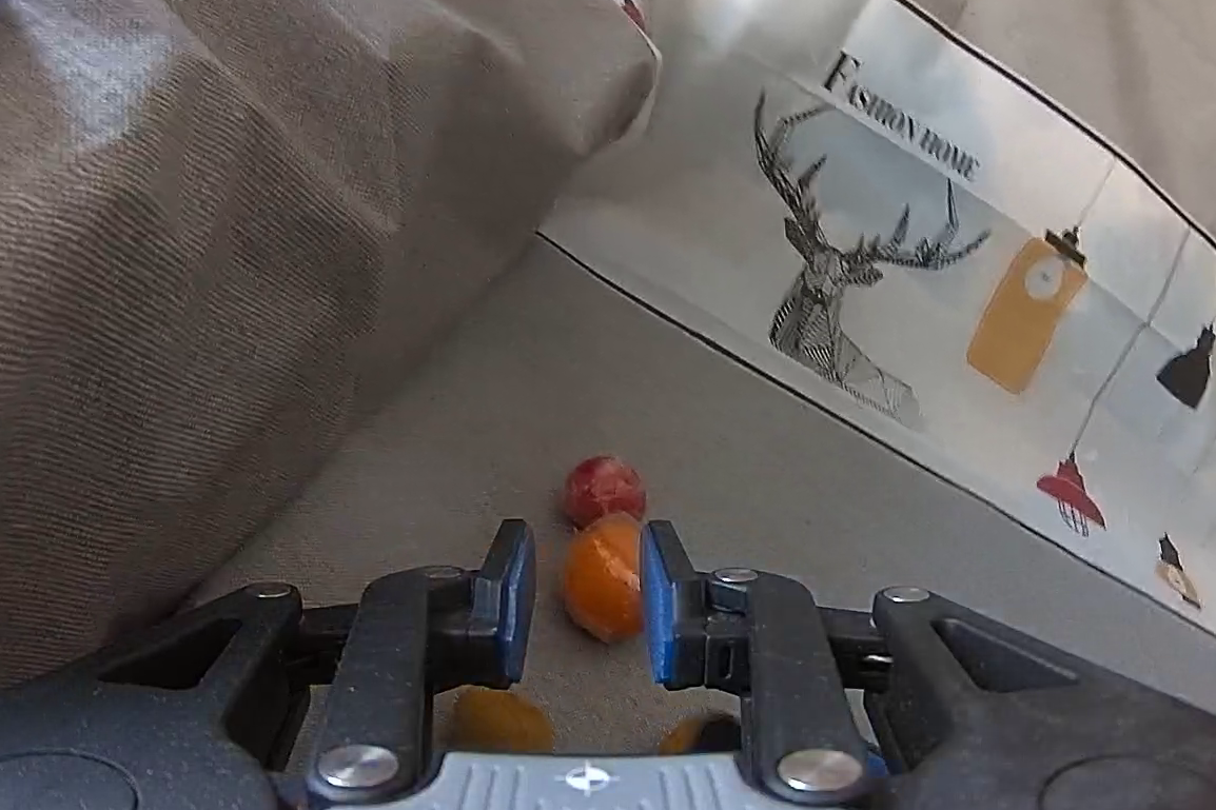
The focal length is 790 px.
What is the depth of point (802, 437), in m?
0.418
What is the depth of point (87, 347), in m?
0.100
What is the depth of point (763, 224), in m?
0.523
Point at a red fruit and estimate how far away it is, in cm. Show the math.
Pixel: (601, 486)
Edge pixels: (562, 495), (643, 483)
Span in pixels = √((643 − 562)² + (495 − 483)²) = 82 px
Physical span ≈ 3.0 cm
Distance from the camera = focal length × physical span ÷ span in pixels = 790 × 3.0 ÷ 82 = 28.9 cm
